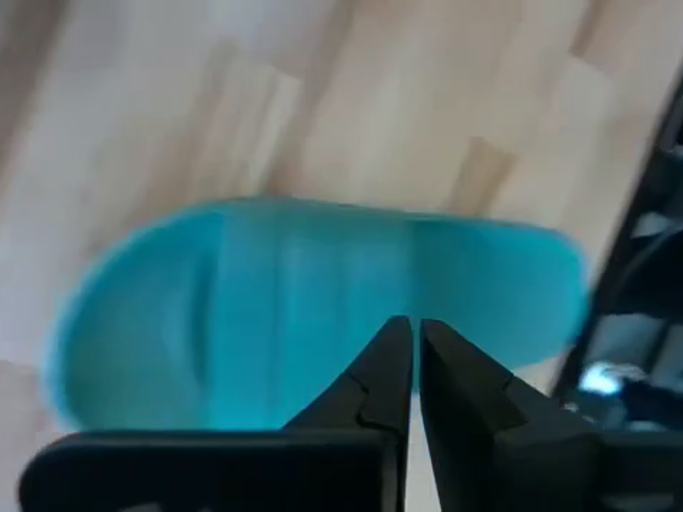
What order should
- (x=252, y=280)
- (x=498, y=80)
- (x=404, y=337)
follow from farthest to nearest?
(x=498, y=80) → (x=252, y=280) → (x=404, y=337)

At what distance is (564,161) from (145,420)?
0.879 ft

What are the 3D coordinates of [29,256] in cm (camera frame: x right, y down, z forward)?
(-12.1, 0.0, 18.9)

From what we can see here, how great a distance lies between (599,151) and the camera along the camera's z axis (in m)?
0.289

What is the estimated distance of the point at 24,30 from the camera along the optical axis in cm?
17.6

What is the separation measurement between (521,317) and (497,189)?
0.077m

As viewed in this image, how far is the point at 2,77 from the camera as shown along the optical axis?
0.579 feet

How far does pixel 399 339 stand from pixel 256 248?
0.103 m

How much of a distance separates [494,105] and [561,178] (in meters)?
0.069

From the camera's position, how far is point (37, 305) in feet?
0.631

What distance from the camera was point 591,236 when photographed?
298 mm

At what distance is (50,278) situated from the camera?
0.631ft

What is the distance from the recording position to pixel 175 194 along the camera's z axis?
0.668 feet

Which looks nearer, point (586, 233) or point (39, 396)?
point (39, 396)

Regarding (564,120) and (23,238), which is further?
(564,120)

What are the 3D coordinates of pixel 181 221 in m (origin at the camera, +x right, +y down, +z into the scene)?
(-0.065, -0.014, 0.196)

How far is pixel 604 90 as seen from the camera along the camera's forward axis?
28.2 cm

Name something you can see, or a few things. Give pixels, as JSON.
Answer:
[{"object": "green slide", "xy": [306, 320]}]
